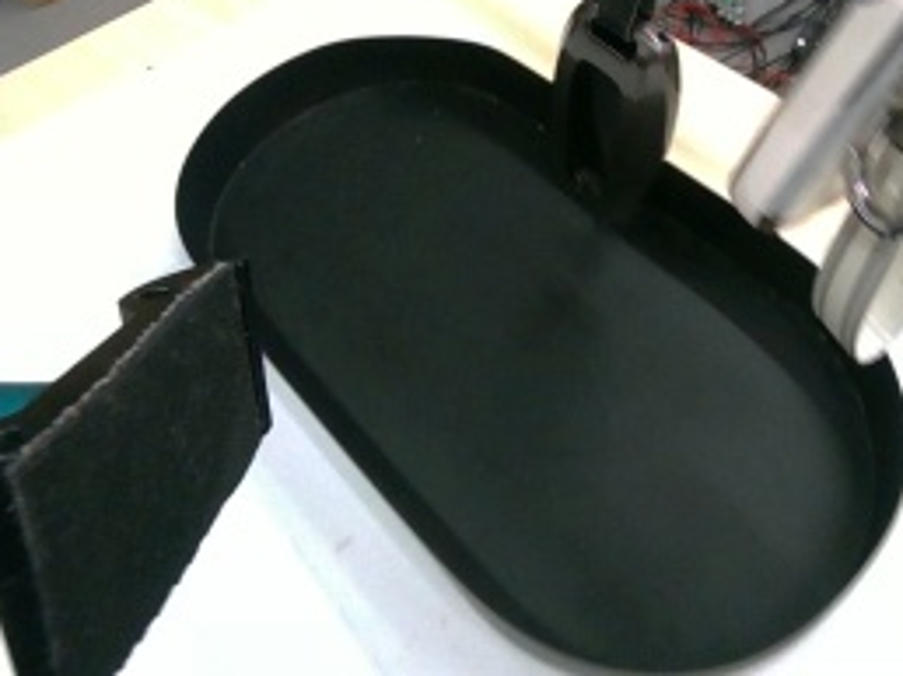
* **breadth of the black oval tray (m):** 0.15
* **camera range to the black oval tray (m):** 0.27
